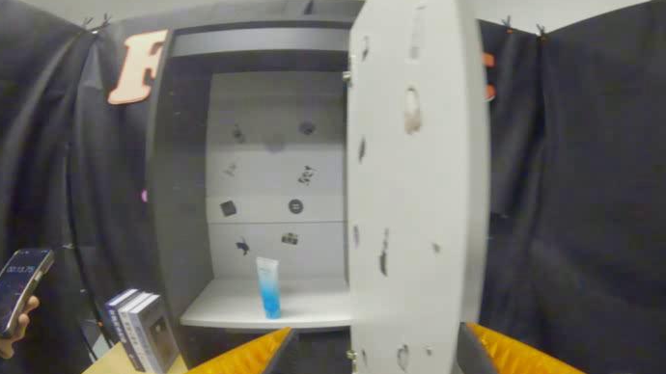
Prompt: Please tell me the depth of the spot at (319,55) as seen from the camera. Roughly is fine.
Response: 62 cm.

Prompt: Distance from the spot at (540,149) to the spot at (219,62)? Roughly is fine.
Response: 105 cm.

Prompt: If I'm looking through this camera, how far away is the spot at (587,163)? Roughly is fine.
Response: 77 cm.

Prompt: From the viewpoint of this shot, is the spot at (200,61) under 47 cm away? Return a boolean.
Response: False

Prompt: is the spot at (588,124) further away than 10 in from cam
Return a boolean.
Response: True

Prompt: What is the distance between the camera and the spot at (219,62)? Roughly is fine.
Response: 63 cm.

